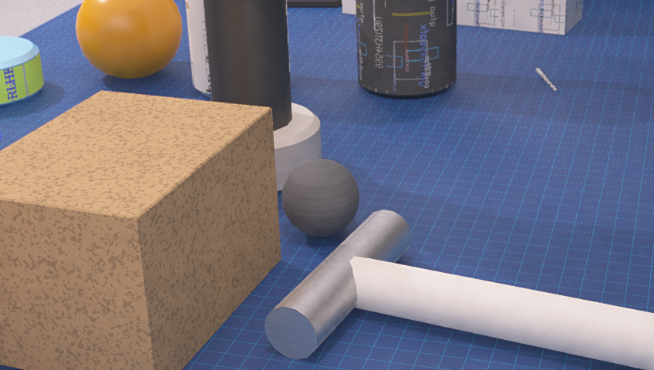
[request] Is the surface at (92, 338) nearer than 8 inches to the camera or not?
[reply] no
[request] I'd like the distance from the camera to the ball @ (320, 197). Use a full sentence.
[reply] The estimated depth of the ball @ (320, 197) from the camera is 24.0 inches.
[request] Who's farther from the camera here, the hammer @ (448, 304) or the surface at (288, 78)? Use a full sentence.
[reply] Measured from the camera, the farther of the hammer @ (448, 304) and the surface at (288, 78) is the surface at (288, 78).
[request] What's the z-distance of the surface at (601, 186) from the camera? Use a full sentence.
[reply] The camera sees the surface at (601, 186) at a depth of 26.8 inches.
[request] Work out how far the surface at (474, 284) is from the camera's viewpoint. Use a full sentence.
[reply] From the viewpoint of this photo, the surface at (474, 284) is 20.7 inches away.
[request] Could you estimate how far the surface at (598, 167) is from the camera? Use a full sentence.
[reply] From where the picture was taken, the surface at (598, 167) is about 27.8 inches away.
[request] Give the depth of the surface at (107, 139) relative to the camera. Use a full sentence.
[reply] The estimated depth of the surface at (107, 139) from the camera is 21.3 inches.
